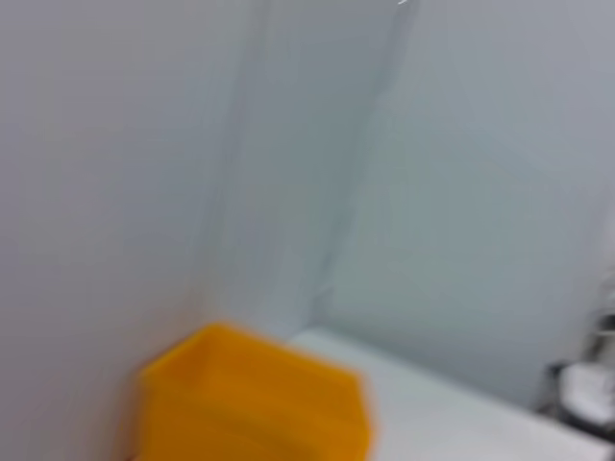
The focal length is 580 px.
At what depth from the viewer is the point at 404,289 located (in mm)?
1003

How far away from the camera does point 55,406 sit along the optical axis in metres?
0.466

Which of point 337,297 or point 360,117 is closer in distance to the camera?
point 360,117

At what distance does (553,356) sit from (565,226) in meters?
0.220

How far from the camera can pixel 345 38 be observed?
67.3 cm

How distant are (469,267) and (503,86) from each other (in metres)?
0.288

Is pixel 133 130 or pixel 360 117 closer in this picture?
pixel 133 130

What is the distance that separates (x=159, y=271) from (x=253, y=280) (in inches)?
7.26

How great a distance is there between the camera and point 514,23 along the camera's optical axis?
857 millimetres

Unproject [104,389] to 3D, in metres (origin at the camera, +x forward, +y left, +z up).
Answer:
(0.512, 0.170, -0.136)

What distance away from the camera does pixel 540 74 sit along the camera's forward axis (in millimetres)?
864

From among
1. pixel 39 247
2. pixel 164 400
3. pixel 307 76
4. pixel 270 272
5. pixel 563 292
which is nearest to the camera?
pixel 39 247

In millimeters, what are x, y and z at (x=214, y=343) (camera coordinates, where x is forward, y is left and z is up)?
(620, 91, -117)

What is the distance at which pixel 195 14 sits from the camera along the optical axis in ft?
1.432

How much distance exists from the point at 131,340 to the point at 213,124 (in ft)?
0.668

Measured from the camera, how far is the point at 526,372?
3.218 ft

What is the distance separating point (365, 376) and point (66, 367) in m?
0.467

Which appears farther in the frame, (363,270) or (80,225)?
(363,270)

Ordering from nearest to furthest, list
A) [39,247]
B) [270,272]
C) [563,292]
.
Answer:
[39,247], [270,272], [563,292]

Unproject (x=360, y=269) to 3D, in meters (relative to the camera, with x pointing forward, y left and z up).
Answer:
(1.016, -0.104, -0.063)

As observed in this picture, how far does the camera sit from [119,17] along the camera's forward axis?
1.236 feet

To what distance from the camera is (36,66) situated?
1.114 ft

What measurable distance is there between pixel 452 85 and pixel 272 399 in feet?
1.786
